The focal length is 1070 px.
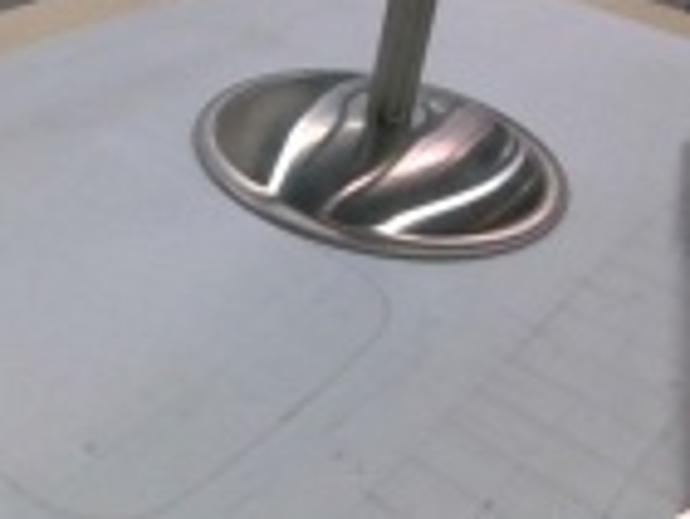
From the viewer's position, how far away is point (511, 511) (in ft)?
0.933

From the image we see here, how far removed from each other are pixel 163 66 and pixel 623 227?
0.681 ft

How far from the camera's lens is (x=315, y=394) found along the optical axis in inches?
12.07

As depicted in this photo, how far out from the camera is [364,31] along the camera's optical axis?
0.548 metres

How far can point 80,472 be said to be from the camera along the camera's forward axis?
0.870ft

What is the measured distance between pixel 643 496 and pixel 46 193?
0.704 feet

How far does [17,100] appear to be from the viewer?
422 mm

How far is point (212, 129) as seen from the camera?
0.418 meters

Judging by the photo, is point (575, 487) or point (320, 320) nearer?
point (575, 487)

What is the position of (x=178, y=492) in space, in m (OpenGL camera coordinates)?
(-0.042, -0.058, -0.267)

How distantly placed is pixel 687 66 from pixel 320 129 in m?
0.248

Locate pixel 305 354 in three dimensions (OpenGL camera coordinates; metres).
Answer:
(-0.013, -0.028, -0.321)

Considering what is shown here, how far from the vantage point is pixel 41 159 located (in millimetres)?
386

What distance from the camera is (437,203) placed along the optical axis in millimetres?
398

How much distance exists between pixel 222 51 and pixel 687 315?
240 millimetres

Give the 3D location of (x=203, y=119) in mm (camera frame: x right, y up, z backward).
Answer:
(-58, 57, -426)

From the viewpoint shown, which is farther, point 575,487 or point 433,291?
point 433,291

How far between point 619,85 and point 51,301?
0.325 meters

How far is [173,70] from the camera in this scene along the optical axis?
1.543ft

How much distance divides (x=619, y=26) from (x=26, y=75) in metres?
0.335
